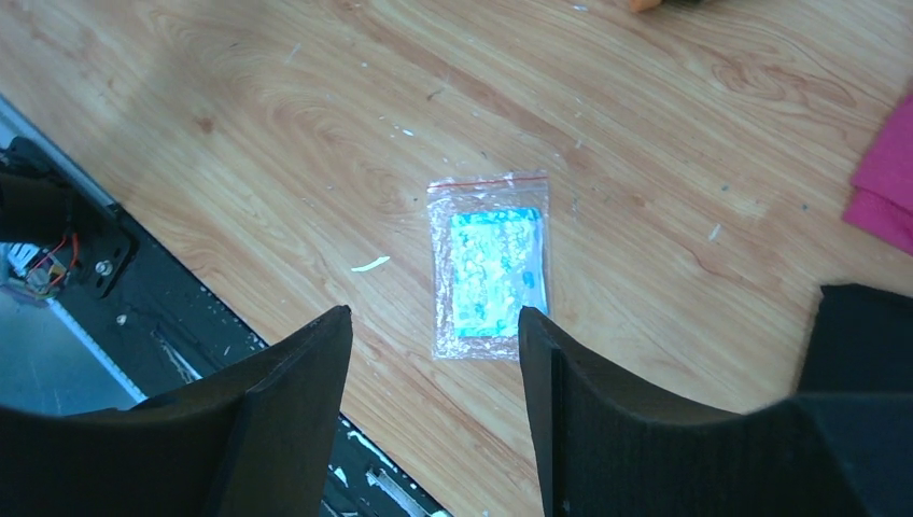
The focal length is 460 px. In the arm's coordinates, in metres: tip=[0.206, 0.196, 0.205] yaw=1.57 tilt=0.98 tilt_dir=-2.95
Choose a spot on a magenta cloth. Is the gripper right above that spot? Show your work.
Magenta cloth: at (880, 212)
Going straight down, the gripper lands at: (517, 306)
Offset right in the picture ≈ 0.211 m
Offset up in the picture ≈ 0.055 m
Picture right, in the arm's axes = (cos(yaw), sin(yaw)) = (cos(1.57), sin(1.57)) = (0.001, 1.000)
Picture up, in the arm's axes = (-sin(yaw), cos(yaw)) = (-1.000, 0.001)
Move = offset right × picture right + offset up × picture up = 0.211 × (0.001, 1.000) + 0.055 × (-1.000, 0.001) = (-0.055, 0.211) m
Target = tip + move = (0.206, 0.196) + (-0.055, 0.211) = (0.151, 0.407) m
Length of the move = √((-0.055)² + 0.211²) = 0.218 m
Lined up (within 0.02 m)? 0.218 ≥ 0.02, so no
